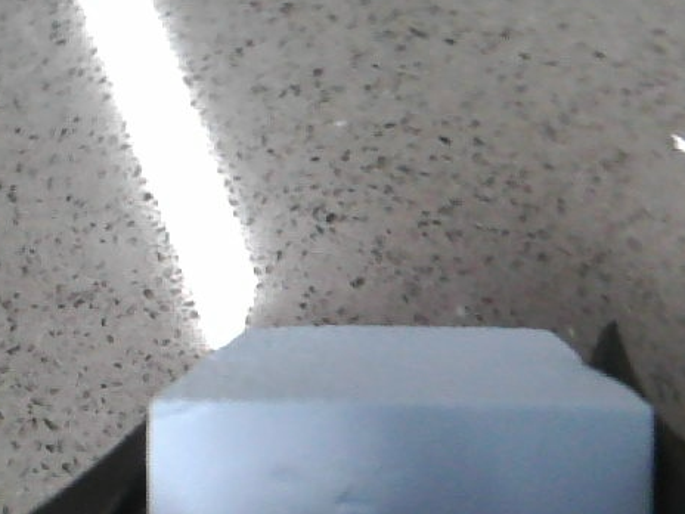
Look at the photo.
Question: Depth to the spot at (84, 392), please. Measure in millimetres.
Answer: About 189 millimetres

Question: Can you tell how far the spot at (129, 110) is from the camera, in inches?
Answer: About 7.3 inches

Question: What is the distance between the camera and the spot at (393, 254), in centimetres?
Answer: About 18.7 centimetres

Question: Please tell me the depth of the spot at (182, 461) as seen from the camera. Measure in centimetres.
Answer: About 8.3 centimetres

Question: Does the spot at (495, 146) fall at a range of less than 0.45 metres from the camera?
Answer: Yes

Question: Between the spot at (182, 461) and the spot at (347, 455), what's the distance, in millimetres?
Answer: About 18 millimetres

